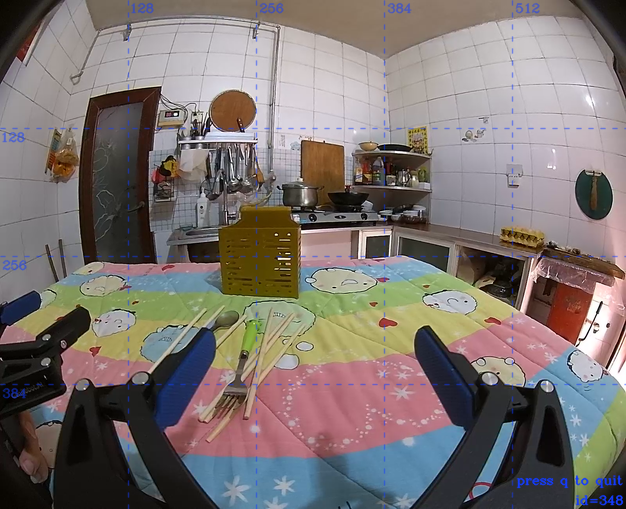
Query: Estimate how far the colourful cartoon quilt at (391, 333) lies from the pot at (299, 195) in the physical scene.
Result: 1.362 m
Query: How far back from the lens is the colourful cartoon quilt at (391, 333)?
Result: 0.303 m
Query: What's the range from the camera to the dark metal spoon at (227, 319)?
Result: 0.330 m
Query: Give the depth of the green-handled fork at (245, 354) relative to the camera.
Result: 0.255 m
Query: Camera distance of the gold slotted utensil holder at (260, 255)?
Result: 0.431 m
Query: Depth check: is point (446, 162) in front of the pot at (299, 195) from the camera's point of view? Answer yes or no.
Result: no
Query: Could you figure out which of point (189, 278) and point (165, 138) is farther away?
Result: point (165, 138)
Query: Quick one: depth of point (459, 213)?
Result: 1.769 m
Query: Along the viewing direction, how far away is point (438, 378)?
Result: 0.077 m
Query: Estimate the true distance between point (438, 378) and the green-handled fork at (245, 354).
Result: 0.229 m
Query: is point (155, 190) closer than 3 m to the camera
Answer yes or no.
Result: yes
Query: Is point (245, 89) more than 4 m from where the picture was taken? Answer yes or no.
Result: no
